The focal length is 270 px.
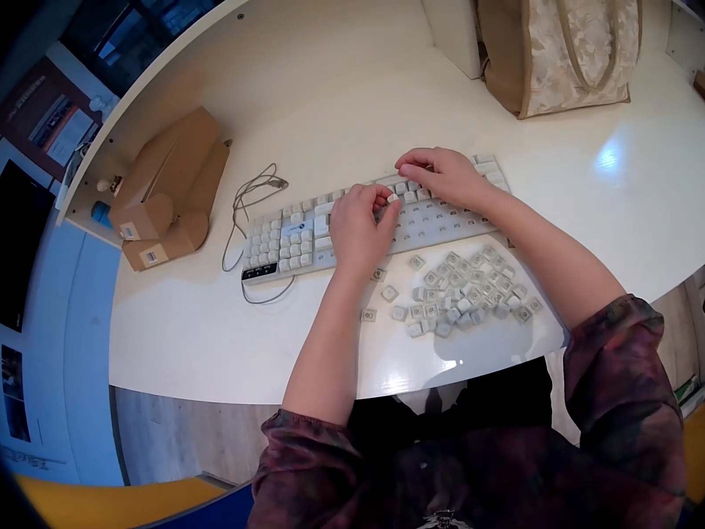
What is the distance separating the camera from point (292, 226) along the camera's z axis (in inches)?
16.41

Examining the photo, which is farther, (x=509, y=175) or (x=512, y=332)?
(x=509, y=175)

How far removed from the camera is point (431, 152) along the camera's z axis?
12.13 inches

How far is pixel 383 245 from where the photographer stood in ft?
1.08

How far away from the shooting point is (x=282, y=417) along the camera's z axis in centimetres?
27.4

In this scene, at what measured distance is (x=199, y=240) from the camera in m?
0.51

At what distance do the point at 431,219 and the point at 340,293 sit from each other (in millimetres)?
152

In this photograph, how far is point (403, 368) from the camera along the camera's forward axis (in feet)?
1.00

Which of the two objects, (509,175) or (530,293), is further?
(509,175)

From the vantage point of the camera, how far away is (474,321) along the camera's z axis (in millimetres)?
283

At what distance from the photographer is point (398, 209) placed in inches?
13.76

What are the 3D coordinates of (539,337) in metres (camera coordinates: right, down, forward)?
(0.218, 0.087, 0.254)

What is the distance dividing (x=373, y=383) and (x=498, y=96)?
1.666 feet

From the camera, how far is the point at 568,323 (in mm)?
218

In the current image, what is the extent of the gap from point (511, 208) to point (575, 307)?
0.13 meters

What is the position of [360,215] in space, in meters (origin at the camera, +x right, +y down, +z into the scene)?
(0.009, -0.058, 0.318)

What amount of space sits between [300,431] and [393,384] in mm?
124

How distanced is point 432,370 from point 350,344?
10.3 cm

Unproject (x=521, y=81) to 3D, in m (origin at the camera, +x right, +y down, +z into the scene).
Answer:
(0.249, -0.272, 0.274)

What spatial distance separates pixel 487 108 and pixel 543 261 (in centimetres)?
31.9
